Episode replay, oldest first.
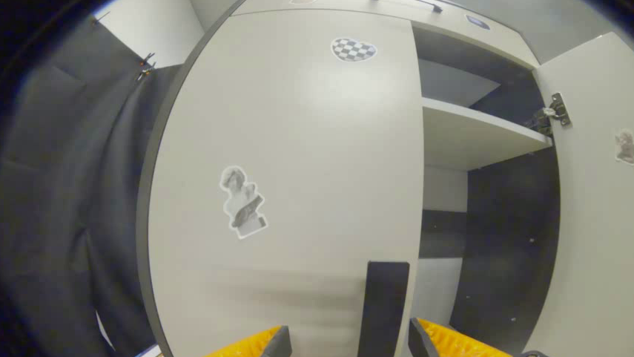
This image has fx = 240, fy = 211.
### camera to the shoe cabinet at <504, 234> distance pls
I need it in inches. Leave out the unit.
12.8

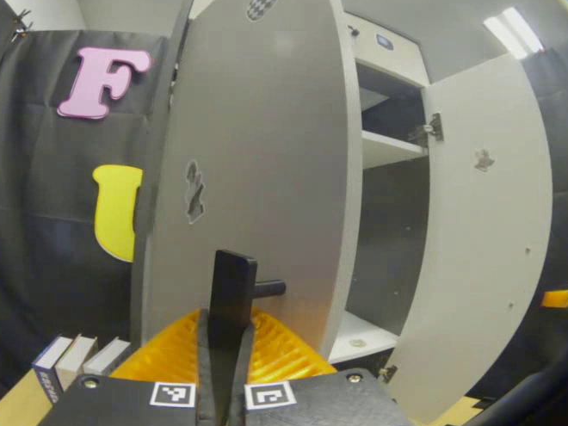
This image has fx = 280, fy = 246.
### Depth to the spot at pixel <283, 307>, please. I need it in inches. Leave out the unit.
4.7

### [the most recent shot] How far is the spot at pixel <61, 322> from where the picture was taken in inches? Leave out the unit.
14.2

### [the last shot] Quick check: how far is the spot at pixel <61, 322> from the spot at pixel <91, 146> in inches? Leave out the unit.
15.5

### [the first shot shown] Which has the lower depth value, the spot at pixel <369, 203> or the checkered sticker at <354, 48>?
spot at pixel <369, 203>

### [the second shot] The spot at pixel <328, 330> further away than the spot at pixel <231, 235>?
no

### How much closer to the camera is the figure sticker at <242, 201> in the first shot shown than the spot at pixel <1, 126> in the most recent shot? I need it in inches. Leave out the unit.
3.4

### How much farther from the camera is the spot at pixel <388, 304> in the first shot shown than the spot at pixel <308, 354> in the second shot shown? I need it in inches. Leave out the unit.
1.8

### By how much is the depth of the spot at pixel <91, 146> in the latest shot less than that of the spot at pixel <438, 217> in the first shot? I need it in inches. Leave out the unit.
3.4

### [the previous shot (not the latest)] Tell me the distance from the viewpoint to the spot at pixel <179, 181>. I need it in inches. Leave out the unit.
7.6

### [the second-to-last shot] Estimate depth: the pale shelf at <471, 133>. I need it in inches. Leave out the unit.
11.3

